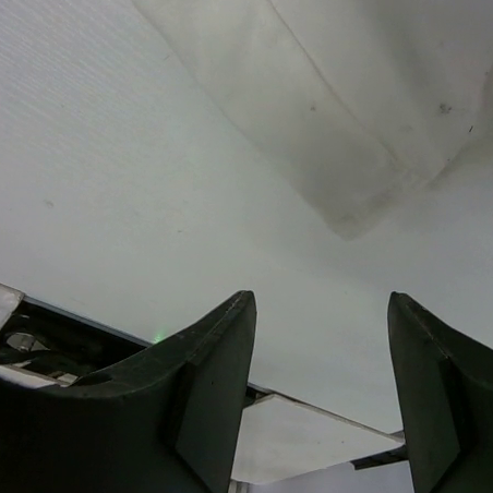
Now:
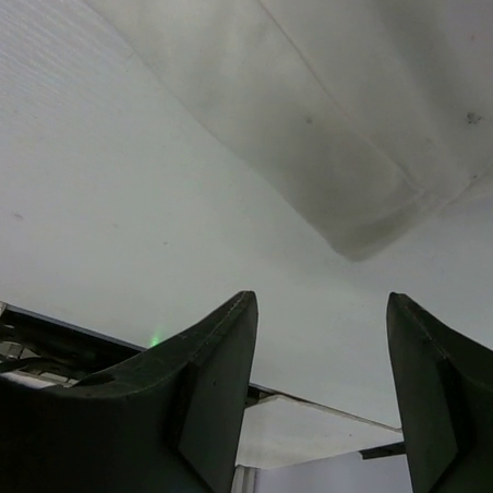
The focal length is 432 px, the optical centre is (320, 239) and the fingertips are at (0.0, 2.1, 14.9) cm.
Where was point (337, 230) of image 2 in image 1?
[333, 208]
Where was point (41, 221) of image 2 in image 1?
[69, 210]
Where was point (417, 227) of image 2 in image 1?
[401, 206]
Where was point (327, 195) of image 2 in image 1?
[326, 180]
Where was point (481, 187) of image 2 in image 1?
[454, 172]
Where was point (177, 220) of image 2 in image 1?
[192, 210]
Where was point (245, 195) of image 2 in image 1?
[255, 184]
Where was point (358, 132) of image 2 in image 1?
[352, 120]
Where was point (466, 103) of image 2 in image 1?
[439, 95]
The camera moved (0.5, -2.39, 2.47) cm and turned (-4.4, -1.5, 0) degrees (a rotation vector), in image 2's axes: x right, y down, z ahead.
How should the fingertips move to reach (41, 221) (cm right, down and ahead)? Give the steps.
In image 1: (69, 210)
Lens distortion: small
Corrected for the turn = (69, 210) rotated by (4.4, 1.5, 0) degrees = (82, 177)
Shift in y = 177 - 221 = -44 px
Pixels from centre = 177 - 239 = -62 px
Depth = (focal length * move down - pixels from centre * move ahead) / shift = (432 * (-2.39) - (-62) * 2.47) / (-44) = (-1032.48 - (-153.14)) / (-44) = -879.34 / (-44) = 20.0 cm
Right of the camera: about -13.1 cm
Down from the camera: about -0.8 cm
Offset = (right, down, depth) - fingertips = (-13.1, -0.8, 20.0) - (0.0, 2.1, 14.9) = (-13.1, -2.9, 5.1) cm
Between the fingers? no
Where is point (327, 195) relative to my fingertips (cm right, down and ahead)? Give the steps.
In image 1: (326, 180)
Lens distortion: small
Corrected for the turn = (326, 180) rotated by (4.4, 1.5, 0) degrees = (337, 146)
Shift in y = 146 - 195 = -49 px
Pixels from centre = 146 - 239 = -93 px
Depth = (focal length * move down - pixels from centre * move ahead) / shift = (432 * (-2.39) - (-93) * 2.47) / (-49) = (-1032.48 - (-229.71)) / (-49) = -802.77 / (-49) = 16.4 cm
Right of the camera = (x - centre x) * depth / focal length = (327 - 320) * 16.4 / 432 = 0.3 cm
Down from the camera = (y - centre y) * depth / focal length = (195 - 239) * 16.4 / 432 = -1.7 cm
Offset = (right, down, depth) - fingertips = (0.3, -1.7, 16.4) - (0.0, 2.1, 14.9) = (0.3, -3.8, 1.5) cm
Between the fingers? no
